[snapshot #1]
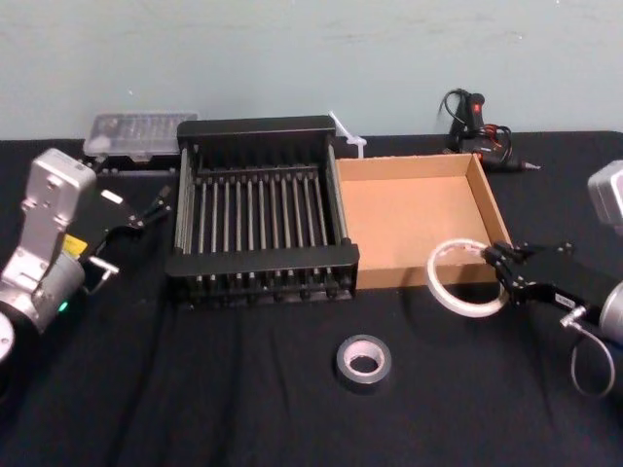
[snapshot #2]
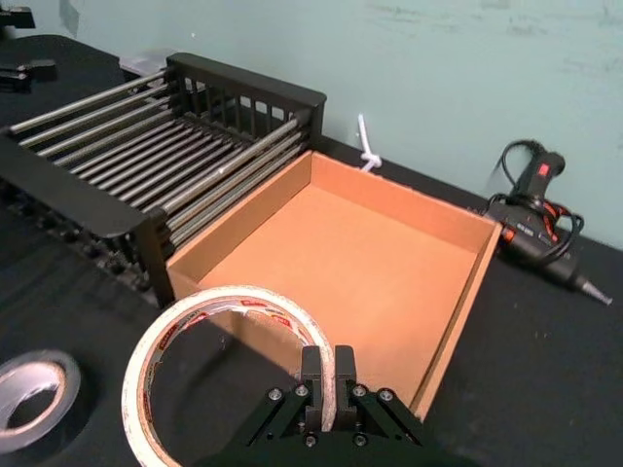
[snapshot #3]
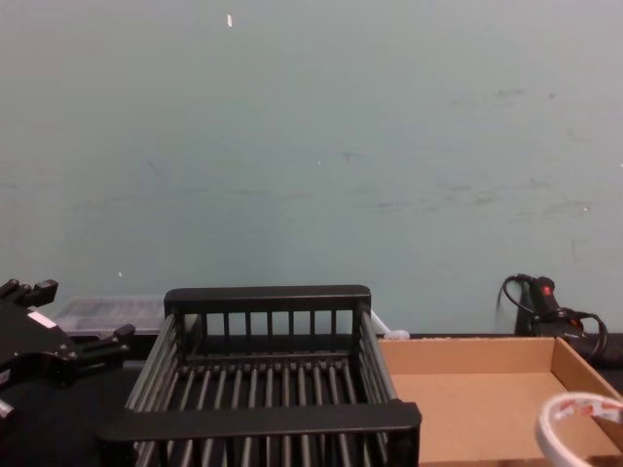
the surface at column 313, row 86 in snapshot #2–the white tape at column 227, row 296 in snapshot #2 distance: 0.38 m
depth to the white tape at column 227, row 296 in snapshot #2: 0.19 m
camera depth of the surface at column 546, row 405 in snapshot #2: 0.26 m
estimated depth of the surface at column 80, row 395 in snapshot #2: 0.23 m
